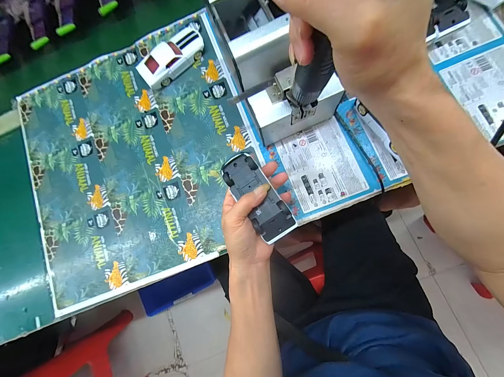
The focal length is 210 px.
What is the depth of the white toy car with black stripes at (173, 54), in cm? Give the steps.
Opposite edges: (143, 79), (200, 33)
Actual size ≈ 13.5 cm
Size in the image = √((200 − 143)² + (79 − 33)²) = 73 px
Distance = focal length × actual size ÷ size in the image = 210 × 13.5 ÷ 73 = 38.8 cm
